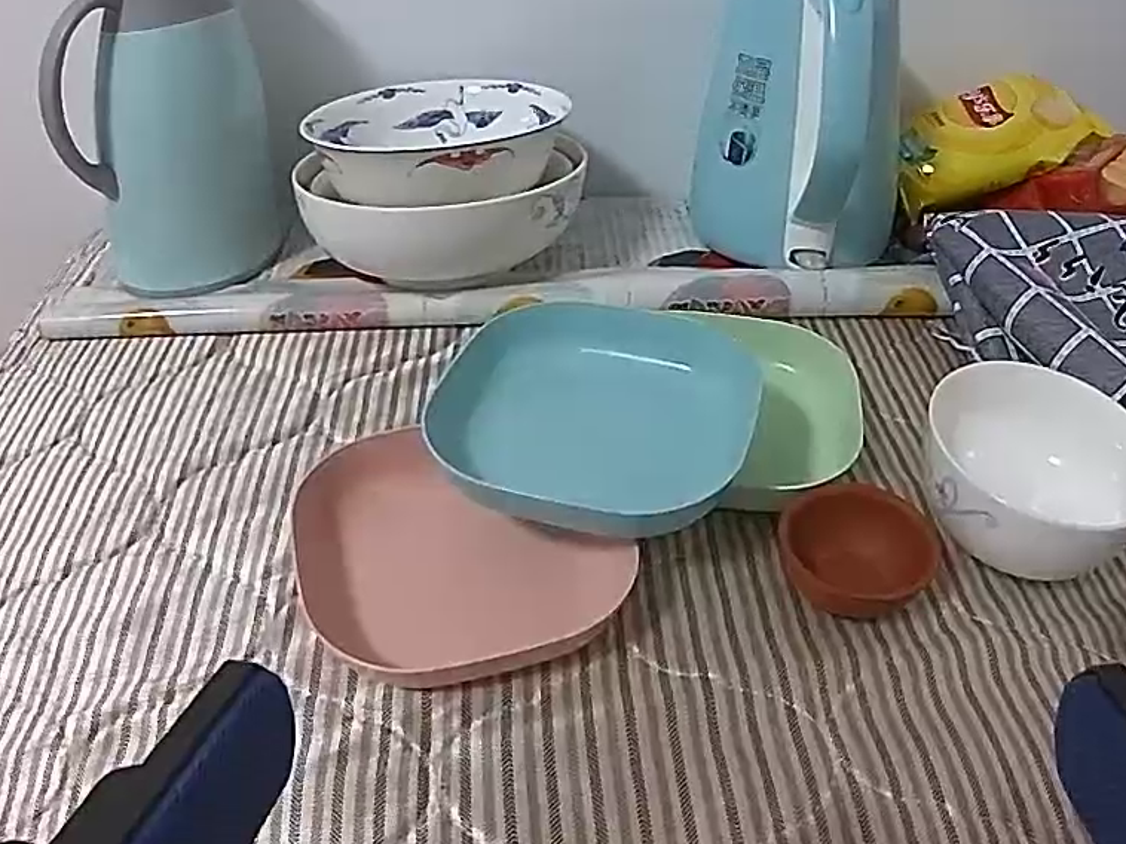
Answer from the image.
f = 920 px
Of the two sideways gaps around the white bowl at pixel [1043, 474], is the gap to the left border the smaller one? no
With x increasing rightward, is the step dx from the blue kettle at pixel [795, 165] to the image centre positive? no
